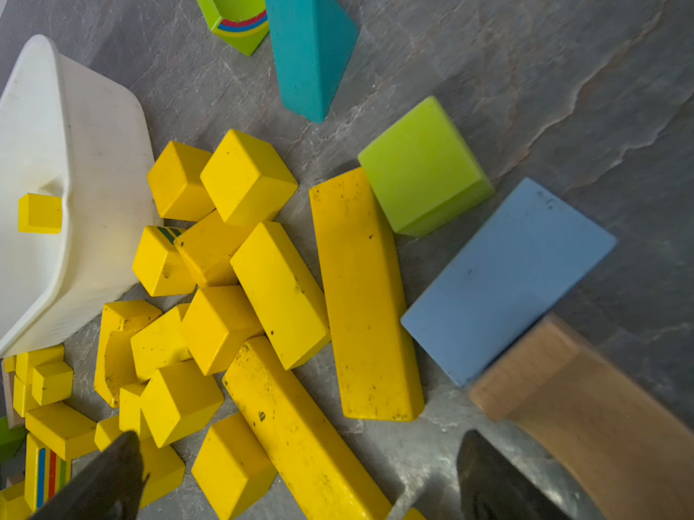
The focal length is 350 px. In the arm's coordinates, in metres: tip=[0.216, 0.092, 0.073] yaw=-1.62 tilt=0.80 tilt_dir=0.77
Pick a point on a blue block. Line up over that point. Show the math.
Blue block: pixel (537, 246)
Where the gripper would land: (376, 402)
Error right in the image ≈ 0.051 m
Error up in the image ≈ 0.054 m
Image right, in the arm's axes = (cos(yaw), sin(yaw)) = (cos(-1.62), sin(-1.62)) = (-0.049, -0.999)
Image up, in the arm's axes = (-sin(yaw), cos(yaw)) = (0.999, -0.049)
Move = error right × image right + error up × image up = 0.051 × (-0.049, -0.999) + 0.054 × (0.999, -0.049) = (0.051, -0.054) m
Target = tip + move = (0.216, 0.092) + (0.051, -0.054) = (0.267, 0.038) m
Distance to move = √(0.051² + (-0.054)²) = 0.074 m
Lined up to begin with (within 0.02 m)? 0.074 ≥ 0.02, so no
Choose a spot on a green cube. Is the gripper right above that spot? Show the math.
Green cube: pixel (428, 181)
Where the gripper would land: (376, 402)
Error right in the image ≈ 0.024 m
Error up in the image ≈ 0.072 m
Image right, in the arm's axes = (cos(yaw), sin(yaw)) = (cos(-1.62), sin(-1.62)) = (-0.049, -0.999)
Image up, in the arm's axes = (-sin(yaw), cos(yaw)) = (0.999, -0.049)
Move = error right × image right + error up × image up = 0.024 × (-0.049, -0.999) + 0.072 × (0.999, -0.049) = (0.071, -0.028) m
Target = tip + move = (0.216, 0.092) + (0.071, -0.028) = (0.287, 0.064) m
Distance to move = √(0.071² + (-0.028)²) = 0.076 m
Lined up (within 0.02 m)? 0.076 ≥ 0.02, so no
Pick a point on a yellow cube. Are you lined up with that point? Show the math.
Yellow cube: pixel (246, 176)
Where the gripper would land: (376, 402)
Error right in the image ≈ -0.055 m
Error up in the image ≈ 0.085 m
Image right, in the arm's axes = (cos(yaw), sin(yaw)) = (cos(-1.62), sin(-1.62)) = (-0.049, -0.999)
Image up, in the arm's axes = (-sin(yaw), cos(yaw)) = (0.999, -0.049)
Move = error right × image right + error up × image up = -0.055 × (-0.049, -0.999) + 0.085 × (0.999, -0.049) = (0.088, 0.051) m
Target = tip + move = (0.216, 0.092) + (0.088, 0.051) = (0.304, 0.143) m
Distance to move = √(0.088² + 0.051²) = 0.102 m
Lined up (within 0.02 m)? 0.102 ≥ 0.02, so no
